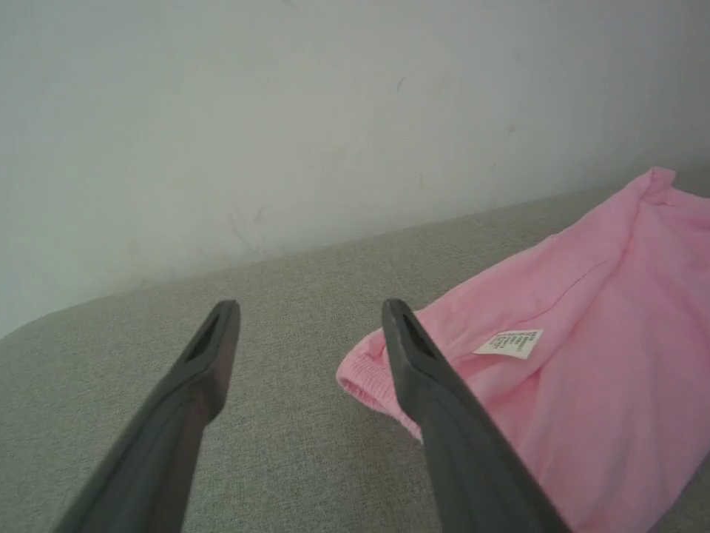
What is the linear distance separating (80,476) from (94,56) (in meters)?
0.361

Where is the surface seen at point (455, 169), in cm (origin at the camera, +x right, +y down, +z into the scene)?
(13.4, -13.2, 50.1)

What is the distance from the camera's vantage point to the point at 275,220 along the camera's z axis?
48.1 centimetres

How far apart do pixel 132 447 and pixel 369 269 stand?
29.4 cm

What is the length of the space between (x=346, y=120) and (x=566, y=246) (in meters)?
0.268

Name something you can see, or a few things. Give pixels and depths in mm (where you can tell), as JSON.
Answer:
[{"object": "garment", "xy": [592, 370]}, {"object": "pale wall", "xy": [222, 112], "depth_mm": 380}]

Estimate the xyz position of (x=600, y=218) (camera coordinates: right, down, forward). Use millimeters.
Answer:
(191, -38, 295)

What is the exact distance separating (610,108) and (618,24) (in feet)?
0.350

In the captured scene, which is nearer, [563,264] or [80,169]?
[563,264]

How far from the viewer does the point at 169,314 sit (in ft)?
1.090

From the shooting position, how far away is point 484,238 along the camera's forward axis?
14.36 inches

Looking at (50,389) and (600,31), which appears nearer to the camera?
(50,389)

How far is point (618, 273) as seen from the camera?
255 mm

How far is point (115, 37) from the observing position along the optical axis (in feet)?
1.024

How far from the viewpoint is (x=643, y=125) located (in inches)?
21.03

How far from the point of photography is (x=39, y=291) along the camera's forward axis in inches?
17.81

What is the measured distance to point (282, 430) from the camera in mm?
220

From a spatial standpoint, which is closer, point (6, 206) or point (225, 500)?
point (225, 500)
